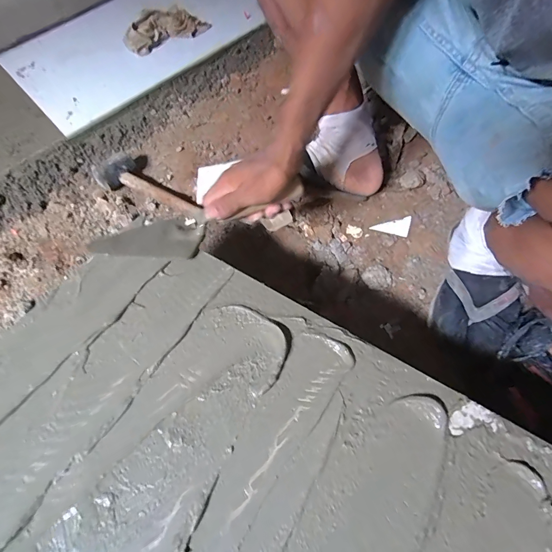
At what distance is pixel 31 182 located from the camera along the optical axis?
0.746 m

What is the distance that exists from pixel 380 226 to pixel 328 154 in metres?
0.156

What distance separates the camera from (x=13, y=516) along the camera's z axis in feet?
0.977

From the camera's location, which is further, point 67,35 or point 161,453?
point 67,35

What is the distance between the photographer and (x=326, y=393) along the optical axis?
0.341 m

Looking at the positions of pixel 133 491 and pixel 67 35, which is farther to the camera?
pixel 67 35

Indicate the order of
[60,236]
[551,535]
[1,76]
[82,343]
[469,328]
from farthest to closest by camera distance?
[1,76], [60,236], [469,328], [82,343], [551,535]

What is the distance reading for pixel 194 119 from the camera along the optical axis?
83.3 centimetres

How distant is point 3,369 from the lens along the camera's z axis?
0.374 meters

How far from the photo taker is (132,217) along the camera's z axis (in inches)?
26.92

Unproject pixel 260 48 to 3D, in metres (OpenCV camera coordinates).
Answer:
(-0.041, -0.622, 0.933)

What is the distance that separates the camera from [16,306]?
61.9 cm

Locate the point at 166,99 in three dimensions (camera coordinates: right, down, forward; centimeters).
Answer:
(-27.5, -44.6, 86.1)

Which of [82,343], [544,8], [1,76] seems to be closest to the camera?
[544,8]

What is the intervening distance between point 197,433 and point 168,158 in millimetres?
638

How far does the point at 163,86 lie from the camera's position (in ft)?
2.855

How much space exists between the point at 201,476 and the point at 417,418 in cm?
20.6

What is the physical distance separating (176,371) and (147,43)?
95.0cm

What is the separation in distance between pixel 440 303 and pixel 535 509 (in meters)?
0.270

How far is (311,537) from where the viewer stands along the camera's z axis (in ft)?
0.914

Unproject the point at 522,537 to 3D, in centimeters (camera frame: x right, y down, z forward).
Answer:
(19.2, 20.5, 26.7)

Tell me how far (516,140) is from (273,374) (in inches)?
11.32

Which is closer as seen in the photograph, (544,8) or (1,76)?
(544,8)
